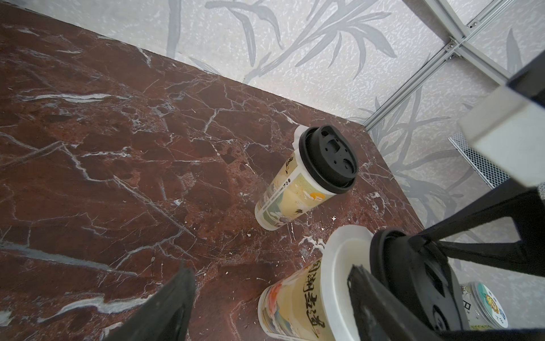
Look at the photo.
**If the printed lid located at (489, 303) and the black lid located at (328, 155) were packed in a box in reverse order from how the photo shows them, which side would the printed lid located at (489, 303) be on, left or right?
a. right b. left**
b

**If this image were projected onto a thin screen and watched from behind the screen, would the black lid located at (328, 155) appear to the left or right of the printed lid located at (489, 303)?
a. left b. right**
b

